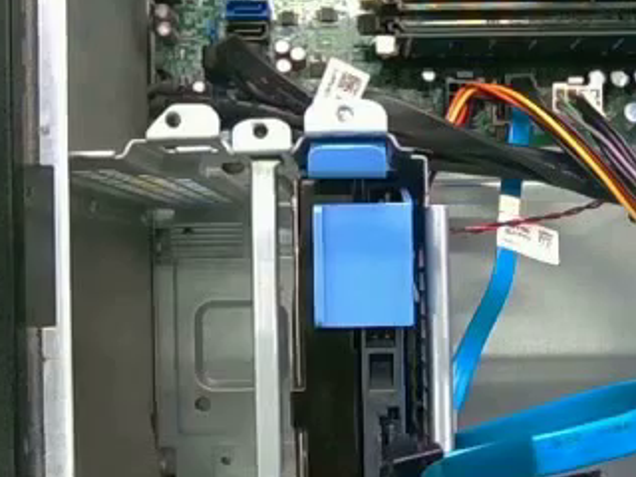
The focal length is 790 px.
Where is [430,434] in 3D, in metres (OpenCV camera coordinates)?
(0.026, 0.044, 0.176)

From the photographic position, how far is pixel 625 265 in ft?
1.046

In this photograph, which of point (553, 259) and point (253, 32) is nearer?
point (553, 259)

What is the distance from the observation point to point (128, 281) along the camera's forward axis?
0.287 metres

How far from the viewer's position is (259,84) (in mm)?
255

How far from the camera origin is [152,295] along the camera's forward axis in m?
0.323

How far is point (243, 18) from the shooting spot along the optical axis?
30.5 cm

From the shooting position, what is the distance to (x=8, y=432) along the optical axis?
15.3 centimetres

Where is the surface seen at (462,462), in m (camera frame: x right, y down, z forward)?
(0.032, 0.049, 0.170)

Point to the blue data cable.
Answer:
(545, 432)

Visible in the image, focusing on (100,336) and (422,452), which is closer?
(422,452)

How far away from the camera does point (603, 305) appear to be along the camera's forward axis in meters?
0.319

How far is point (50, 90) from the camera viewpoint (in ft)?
0.528

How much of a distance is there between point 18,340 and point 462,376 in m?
0.138

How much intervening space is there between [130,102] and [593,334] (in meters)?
0.202

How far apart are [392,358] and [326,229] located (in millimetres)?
32

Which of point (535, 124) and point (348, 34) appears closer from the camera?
point (535, 124)

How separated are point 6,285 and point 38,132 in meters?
0.031
